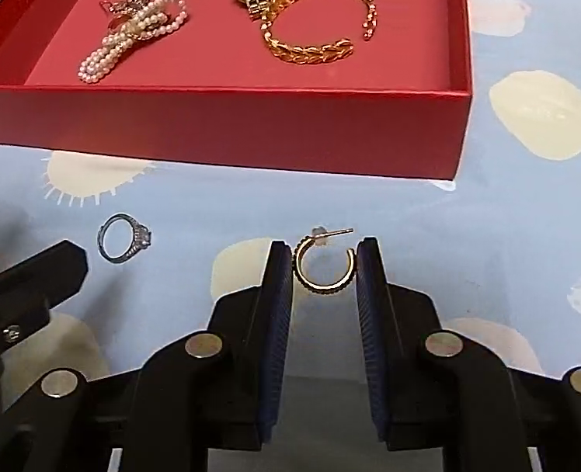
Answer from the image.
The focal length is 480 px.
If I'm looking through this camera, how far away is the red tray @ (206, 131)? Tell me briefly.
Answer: It's roughly 6.6 inches from the lens.
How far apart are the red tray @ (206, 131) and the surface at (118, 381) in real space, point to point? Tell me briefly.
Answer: It comes to 4.3 inches.
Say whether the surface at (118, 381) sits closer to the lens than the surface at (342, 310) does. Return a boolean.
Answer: True
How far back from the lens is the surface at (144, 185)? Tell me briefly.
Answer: Around 7.7 inches.
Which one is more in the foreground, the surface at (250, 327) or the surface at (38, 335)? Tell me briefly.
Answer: Going with the surface at (250, 327).
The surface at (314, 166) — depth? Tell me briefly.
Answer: 7.0 inches from the camera.
